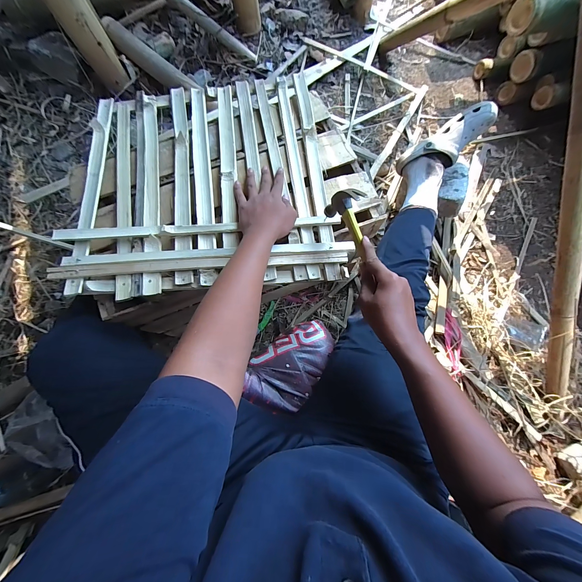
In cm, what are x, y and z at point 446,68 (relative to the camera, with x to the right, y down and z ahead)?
(64.6, -92.5, 108.2)

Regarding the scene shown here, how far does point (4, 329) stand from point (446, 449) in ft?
3.703

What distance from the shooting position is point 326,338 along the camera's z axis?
616 millimetres

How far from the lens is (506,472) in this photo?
305mm

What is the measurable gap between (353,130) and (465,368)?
912 millimetres

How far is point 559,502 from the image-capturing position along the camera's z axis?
68.0cm

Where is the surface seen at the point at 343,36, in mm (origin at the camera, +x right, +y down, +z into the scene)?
(216, -1043, 1064)

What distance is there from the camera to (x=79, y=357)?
433 millimetres

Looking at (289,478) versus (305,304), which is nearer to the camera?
(289,478)

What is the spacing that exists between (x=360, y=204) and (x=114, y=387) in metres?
0.568

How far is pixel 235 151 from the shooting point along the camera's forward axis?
22.20 inches

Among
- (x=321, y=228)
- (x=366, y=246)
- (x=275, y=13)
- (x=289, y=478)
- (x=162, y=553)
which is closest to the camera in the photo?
(x=162, y=553)

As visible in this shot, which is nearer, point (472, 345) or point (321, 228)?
point (321, 228)

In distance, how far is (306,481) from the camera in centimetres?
30.3

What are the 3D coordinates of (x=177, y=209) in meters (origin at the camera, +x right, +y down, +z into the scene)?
(-0.227, -0.164, 0.522)

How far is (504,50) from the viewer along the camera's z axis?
3.163 feet

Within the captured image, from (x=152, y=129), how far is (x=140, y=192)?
169 mm

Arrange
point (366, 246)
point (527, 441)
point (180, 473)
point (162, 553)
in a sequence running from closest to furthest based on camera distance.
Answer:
point (162, 553) < point (180, 473) < point (366, 246) < point (527, 441)

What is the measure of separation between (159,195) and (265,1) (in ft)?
3.591

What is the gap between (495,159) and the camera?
3.288ft

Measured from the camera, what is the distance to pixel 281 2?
1.037 meters

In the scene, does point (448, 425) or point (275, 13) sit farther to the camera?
point (275, 13)

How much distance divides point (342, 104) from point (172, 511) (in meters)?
1.243
